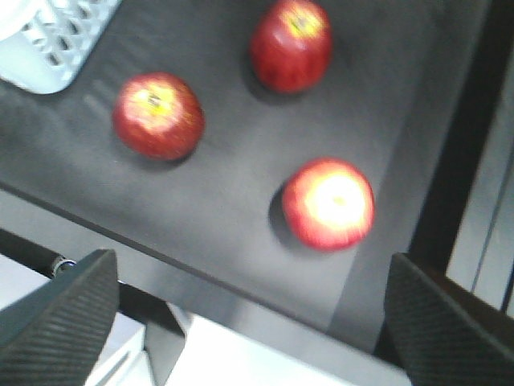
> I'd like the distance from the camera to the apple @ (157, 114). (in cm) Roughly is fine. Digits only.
30
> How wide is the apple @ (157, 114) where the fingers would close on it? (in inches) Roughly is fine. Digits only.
3
